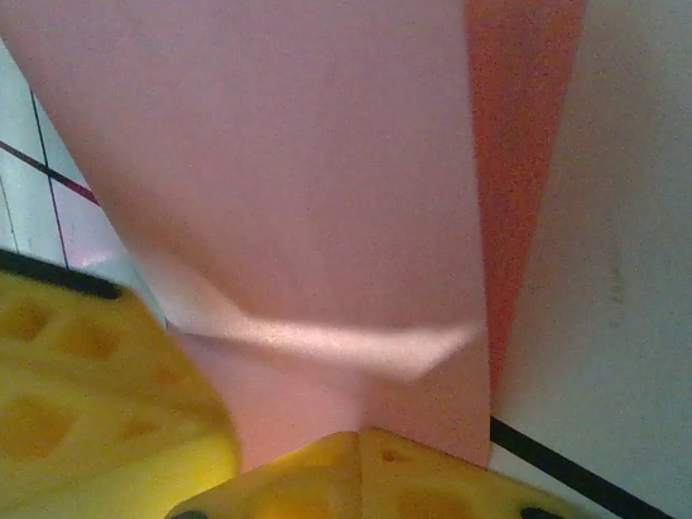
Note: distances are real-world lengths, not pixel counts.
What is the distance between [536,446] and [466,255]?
2.6cm

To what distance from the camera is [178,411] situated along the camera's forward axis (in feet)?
0.264

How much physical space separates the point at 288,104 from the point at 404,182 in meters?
0.024

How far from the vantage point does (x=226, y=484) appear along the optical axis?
7.0 cm

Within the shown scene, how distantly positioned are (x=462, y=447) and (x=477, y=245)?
0.031 meters

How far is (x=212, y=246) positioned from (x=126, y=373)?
0.032 m

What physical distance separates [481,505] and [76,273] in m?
0.085

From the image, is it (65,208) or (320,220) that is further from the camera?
(65,208)

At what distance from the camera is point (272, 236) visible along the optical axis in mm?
90

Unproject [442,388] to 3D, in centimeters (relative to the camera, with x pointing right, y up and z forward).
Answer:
(1.4, -1.9, 7.1)

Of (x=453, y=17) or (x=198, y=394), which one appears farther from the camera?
(x=198, y=394)

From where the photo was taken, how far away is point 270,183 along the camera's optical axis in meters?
0.086

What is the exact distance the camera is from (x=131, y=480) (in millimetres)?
72

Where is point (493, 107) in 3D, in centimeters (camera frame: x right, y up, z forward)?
(1.6, 1.6, 5.4)

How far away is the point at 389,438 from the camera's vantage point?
8.3 cm

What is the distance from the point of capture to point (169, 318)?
0.457 ft

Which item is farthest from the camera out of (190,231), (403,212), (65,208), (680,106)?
(65,208)

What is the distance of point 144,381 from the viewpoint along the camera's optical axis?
8.3cm

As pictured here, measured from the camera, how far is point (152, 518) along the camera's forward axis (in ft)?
0.252

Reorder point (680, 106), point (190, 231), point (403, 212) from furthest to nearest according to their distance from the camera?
point (190, 231) > point (403, 212) > point (680, 106)

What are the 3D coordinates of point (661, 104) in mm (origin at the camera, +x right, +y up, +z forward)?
(28, 14, 44)

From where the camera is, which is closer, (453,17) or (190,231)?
(453,17)
